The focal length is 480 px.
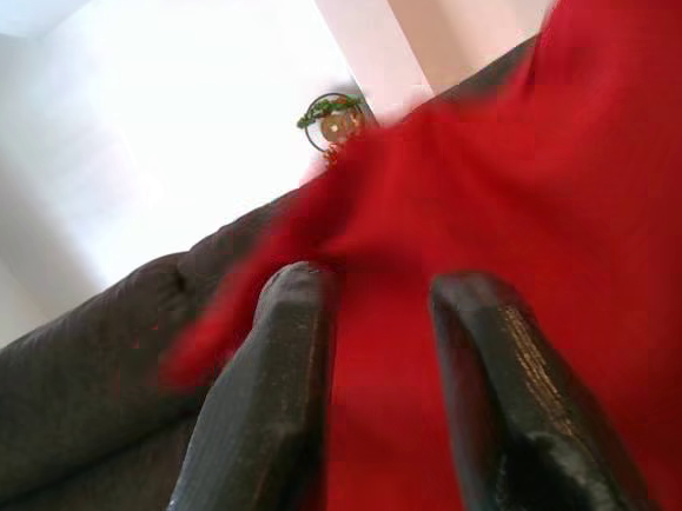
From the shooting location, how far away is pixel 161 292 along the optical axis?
0.67 meters

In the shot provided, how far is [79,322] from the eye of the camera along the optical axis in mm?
686

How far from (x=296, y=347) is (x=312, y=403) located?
1.0 centimetres

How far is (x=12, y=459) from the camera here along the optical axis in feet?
2.49

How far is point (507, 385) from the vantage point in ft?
0.20

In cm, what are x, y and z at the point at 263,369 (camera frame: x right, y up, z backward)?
(-1.0, -1.5, -6.3)

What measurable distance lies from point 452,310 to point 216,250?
587 millimetres

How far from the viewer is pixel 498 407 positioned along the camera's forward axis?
0.197ft

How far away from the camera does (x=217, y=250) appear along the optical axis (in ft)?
2.08

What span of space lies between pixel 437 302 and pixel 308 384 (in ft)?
0.12

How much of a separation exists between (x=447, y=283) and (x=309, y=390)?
0.04m

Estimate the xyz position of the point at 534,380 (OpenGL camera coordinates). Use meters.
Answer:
(0.024, -0.016, -0.059)

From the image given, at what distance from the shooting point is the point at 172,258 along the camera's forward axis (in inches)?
27.36

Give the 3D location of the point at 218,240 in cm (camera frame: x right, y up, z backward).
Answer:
(-16.3, 2.0, -63.8)

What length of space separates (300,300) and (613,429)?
0.04 m

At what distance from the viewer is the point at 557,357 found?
62mm

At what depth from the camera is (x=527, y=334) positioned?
2.60 inches
